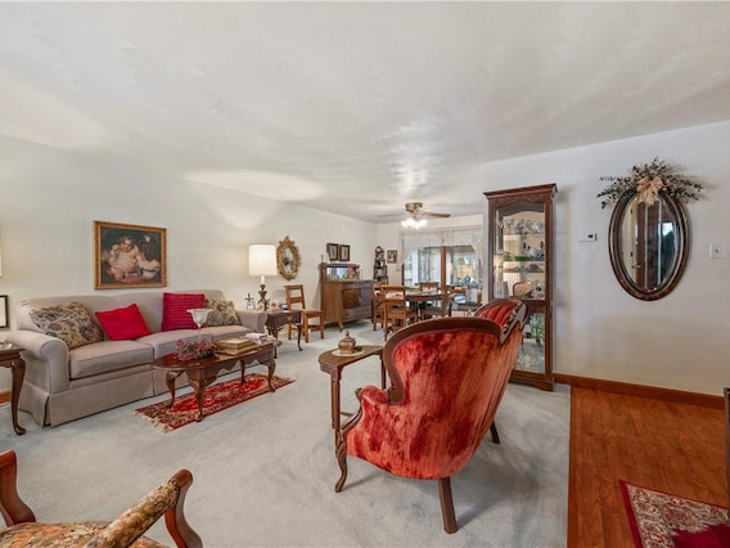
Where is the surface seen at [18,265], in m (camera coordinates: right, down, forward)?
(-3.22, -0.08, 3.15)

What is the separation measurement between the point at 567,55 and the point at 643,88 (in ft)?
2.71

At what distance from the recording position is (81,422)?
104 inches

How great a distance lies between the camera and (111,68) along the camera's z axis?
6.78ft

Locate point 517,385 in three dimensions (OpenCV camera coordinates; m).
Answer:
(1.55, 1.13, 3.50)

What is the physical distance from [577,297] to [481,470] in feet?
7.35

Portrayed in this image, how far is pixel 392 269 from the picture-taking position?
868cm

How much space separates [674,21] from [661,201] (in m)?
1.91

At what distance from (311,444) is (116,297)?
281 cm

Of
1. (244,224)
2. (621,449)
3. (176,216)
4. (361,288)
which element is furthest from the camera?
(361,288)

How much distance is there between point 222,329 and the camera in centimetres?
393

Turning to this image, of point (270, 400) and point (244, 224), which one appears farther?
point (244, 224)

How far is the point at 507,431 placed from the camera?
8.21ft

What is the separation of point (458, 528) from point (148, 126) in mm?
3556

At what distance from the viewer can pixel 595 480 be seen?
1931mm

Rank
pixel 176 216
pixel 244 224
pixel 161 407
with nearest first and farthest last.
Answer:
pixel 161 407, pixel 176 216, pixel 244 224

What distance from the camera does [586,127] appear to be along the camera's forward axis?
9.82ft

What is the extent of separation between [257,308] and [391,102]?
12.3ft

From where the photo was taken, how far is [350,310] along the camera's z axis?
270 inches

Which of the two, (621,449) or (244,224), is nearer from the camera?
(621,449)

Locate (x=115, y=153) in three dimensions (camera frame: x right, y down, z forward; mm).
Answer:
(-2626, -1261, 3573)

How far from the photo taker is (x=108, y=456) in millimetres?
2172
